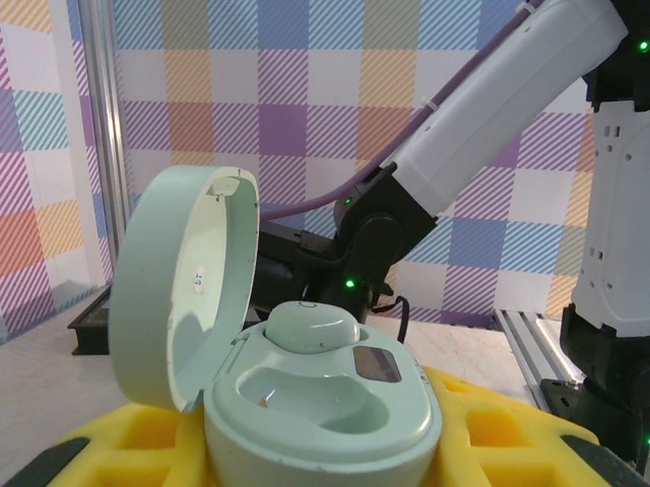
| camera distance difference the spot at x=47, y=390 vs the spot at x=523, y=78 (centimeters) | 19.7 |
| camera-nearest of the pale green charging case at pixel x=325, y=407 and the spot at x=358, y=71 | pale green charging case at pixel x=325, y=407 |
| true distance the spot at x=286, y=235 to the pale green charging case at pixel x=325, y=407 (centimeters) | 25.6 |
| the spot at x=336, y=279 depth from viewpoint (centimeters) | 31.1 |
| proximity winner the spot at x=489, y=369 vs the spot at x=286, y=235 | spot at x=286, y=235 |
| the spot at x=336, y=279 → the spot at x=523, y=78 length (centimeters) | 19.2 |
| camera range to the spot at x=139, y=367 (centimeters) | 5.5 |
